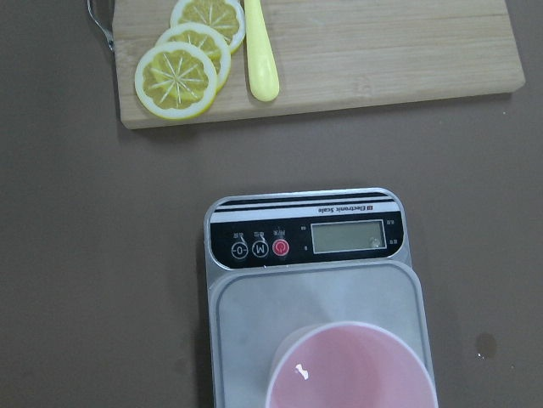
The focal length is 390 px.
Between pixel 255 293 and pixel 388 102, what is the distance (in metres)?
0.190

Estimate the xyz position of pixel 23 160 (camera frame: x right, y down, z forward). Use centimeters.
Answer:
(-18.5, -3.4, 29.2)

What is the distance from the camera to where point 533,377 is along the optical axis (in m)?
0.304

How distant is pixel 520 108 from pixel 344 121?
6.30 inches

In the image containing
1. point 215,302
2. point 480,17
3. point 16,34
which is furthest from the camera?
point 480,17

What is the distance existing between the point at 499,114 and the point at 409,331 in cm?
21.0

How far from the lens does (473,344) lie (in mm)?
304

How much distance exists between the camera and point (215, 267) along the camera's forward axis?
10.70 inches

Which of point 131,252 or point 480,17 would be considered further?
point 480,17

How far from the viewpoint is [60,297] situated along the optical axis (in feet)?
0.915

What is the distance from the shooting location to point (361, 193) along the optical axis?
295 millimetres

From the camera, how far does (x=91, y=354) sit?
275mm

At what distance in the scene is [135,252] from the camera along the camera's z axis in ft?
0.950

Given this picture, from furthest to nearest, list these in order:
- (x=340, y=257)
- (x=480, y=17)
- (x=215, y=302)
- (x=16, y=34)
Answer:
(x=480, y=17)
(x=16, y=34)
(x=340, y=257)
(x=215, y=302)

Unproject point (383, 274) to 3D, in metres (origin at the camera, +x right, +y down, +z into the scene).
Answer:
(0.076, 0.046, 0.268)

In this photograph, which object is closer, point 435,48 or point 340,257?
point 340,257

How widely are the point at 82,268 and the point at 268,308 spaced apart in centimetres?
13.8

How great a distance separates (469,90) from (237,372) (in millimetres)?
286

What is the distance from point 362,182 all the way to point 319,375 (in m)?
0.151

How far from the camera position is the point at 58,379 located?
270 mm

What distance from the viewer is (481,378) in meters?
0.300

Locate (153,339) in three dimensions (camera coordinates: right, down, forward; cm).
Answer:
(-8.4, 9.5, 28.0)

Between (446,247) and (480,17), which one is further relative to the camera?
(480,17)
